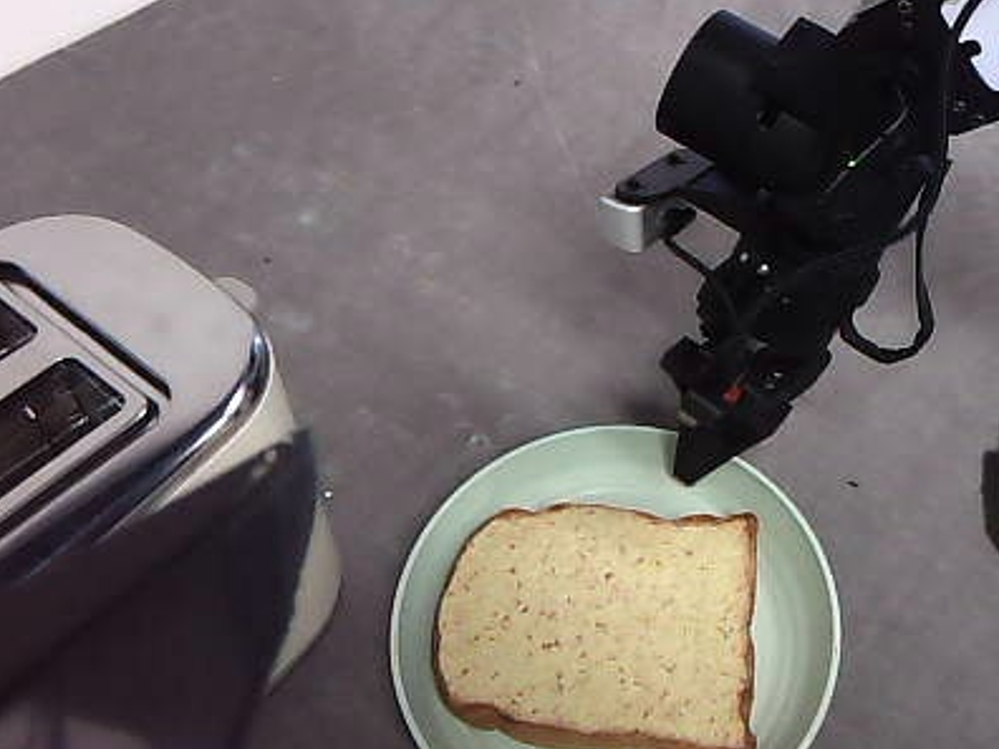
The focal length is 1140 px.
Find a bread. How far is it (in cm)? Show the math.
Position in the image: (594, 624)
Edges: (438, 624), (750, 645)
Size in pixels = √((750 - 438)² + (645 - 624)²) = 313 px
Actual size ≈ 14.1 cm
Distance = focal length × actual size / size in pixels = 1140 × 14.1 / 313 = 51.4 cm
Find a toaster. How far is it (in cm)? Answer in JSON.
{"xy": [117, 371], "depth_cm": 41.6}
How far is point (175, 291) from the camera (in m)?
0.437
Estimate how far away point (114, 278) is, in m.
0.441
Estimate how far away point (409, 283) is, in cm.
69.1
